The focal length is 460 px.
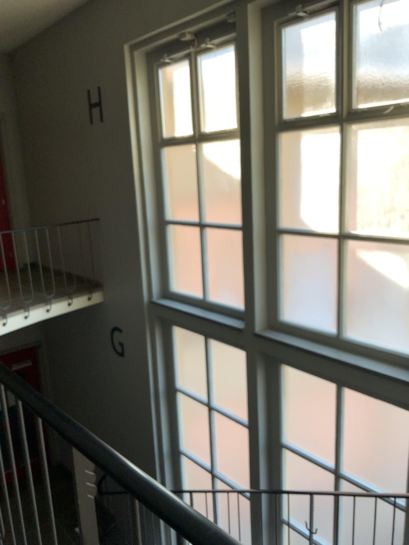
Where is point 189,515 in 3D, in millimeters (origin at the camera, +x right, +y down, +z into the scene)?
(-26, 403, 757)

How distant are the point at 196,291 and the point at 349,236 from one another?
1903mm

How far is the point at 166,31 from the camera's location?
431 cm

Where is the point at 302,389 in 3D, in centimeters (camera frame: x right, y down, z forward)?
(94, 115, 444)

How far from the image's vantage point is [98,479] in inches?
40.7

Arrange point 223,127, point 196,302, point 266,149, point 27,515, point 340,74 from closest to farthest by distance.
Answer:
point 27,515, point 340,74, point 266,149, point 223,127, point 196,302

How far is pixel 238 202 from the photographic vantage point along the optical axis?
13.8 feet

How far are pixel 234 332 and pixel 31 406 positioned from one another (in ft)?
10.9

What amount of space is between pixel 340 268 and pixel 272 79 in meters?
1.62

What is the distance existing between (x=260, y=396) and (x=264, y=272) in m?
1.22

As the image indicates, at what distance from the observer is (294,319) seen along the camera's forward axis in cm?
417

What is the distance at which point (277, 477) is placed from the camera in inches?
174

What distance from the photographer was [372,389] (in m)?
3.36

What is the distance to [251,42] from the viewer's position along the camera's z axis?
3654mm

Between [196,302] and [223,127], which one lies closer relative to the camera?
[223,127]

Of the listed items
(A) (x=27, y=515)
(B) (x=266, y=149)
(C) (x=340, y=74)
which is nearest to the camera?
(A) (x=27, y=515)

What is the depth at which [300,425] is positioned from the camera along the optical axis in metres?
4.41

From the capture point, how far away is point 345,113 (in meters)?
3.30

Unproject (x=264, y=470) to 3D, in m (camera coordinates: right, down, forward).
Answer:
(0.57, 1.94, 4.45)

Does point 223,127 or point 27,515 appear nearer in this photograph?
point 27,515

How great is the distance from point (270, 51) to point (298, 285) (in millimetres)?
1968

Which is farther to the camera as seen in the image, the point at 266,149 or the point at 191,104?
the point at 191,104

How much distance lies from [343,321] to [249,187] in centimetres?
136
